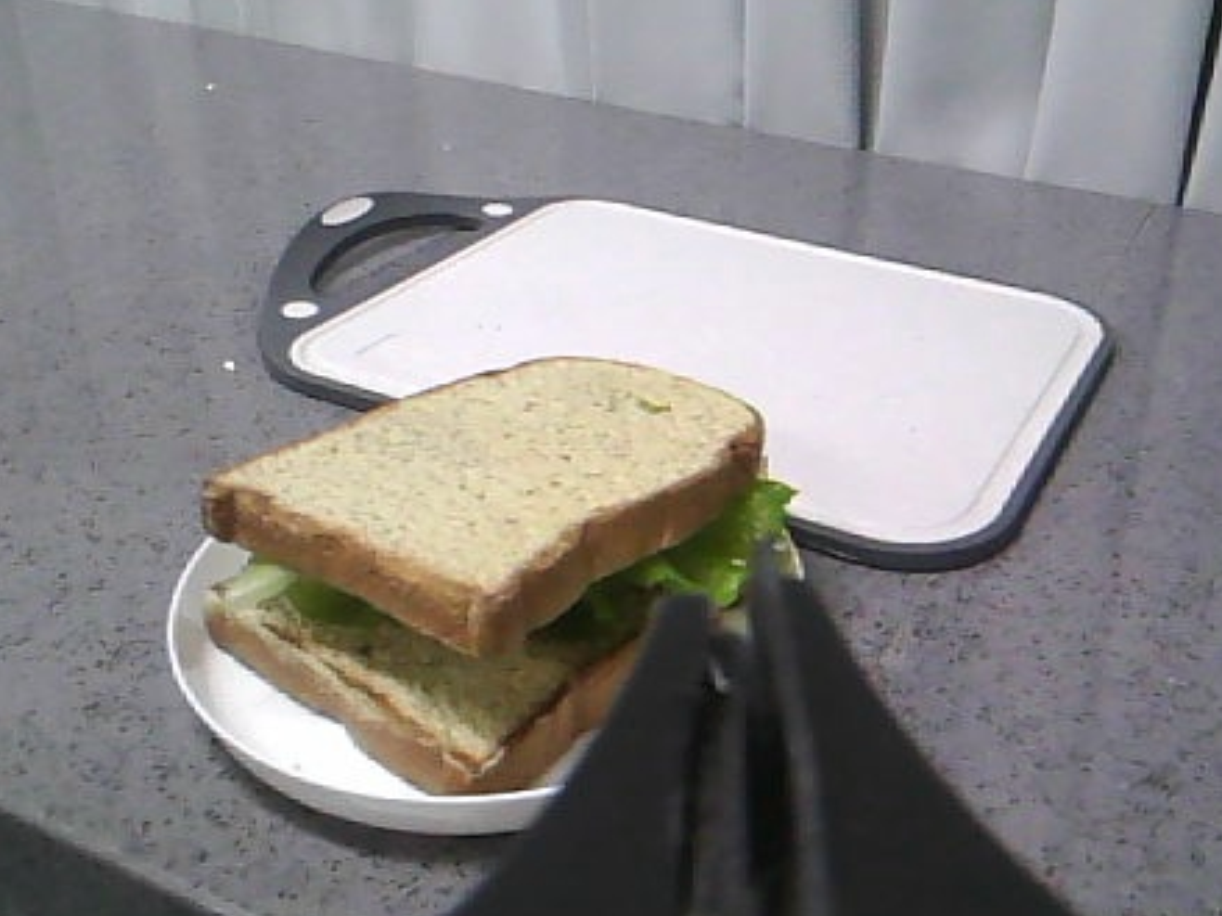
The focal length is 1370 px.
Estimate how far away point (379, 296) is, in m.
0.624
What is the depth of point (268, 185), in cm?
77.0
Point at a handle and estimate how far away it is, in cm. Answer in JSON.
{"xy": [299, 302], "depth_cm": 61.5}
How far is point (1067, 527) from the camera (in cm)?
48.5
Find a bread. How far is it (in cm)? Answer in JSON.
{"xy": [466, 505], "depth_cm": 36.4}
